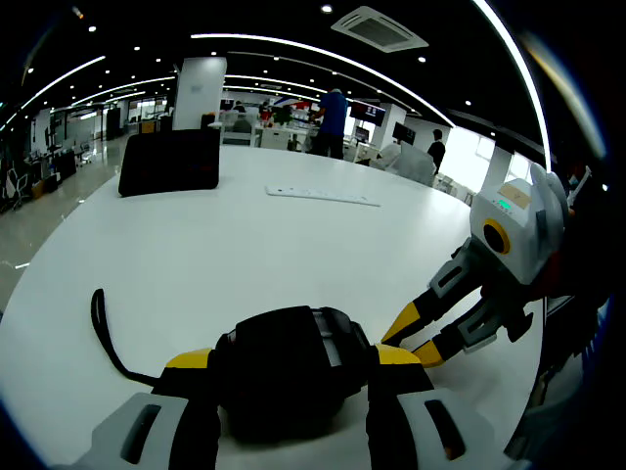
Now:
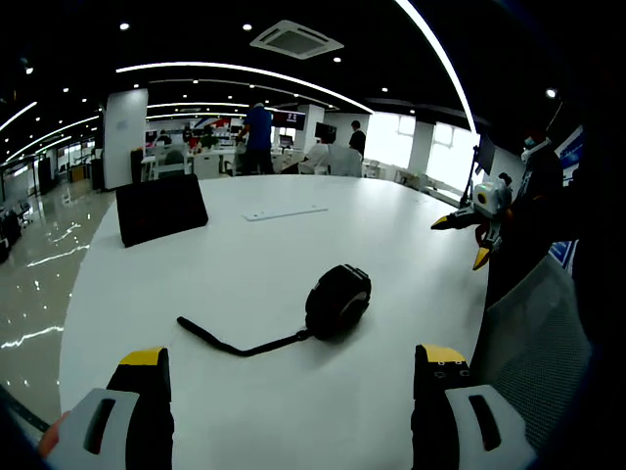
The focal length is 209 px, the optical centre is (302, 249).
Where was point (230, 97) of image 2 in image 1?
[312, 80]
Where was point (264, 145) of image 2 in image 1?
[336, 131]
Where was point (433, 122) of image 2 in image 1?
[511, 151]
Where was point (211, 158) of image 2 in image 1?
[281, 134]
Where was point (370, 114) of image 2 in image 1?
[451, 126]
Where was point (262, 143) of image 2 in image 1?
[334, 128]
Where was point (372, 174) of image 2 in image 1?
[442, 190]
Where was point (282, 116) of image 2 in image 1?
[361, 107]
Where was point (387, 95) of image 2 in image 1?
[470, 110]
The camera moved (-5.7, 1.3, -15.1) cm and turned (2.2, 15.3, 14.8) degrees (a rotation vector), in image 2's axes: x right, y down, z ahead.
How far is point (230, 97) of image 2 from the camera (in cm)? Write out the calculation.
Same point in image 1: (312, 80)
Lens distortion: too large to triangulate
Depth by eye ~ 516.4 cm
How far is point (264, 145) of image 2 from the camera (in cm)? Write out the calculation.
Same point in image 1: (336, 131)
Lens distortion: too large to triangulate
Depth by eye ~ 273.6 cm
